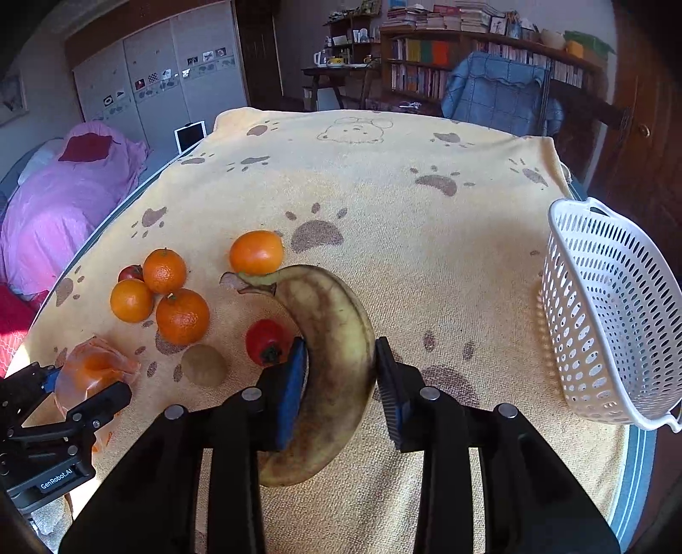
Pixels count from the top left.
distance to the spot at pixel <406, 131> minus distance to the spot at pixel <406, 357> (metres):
0.202
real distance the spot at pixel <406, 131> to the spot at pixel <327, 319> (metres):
0.364
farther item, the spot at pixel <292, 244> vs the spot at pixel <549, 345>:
spot at pixel <292, 244>
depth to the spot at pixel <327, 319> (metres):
0.112
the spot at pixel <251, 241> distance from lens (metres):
0.179
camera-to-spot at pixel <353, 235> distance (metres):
0.219
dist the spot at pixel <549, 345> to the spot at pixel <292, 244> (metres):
0.220
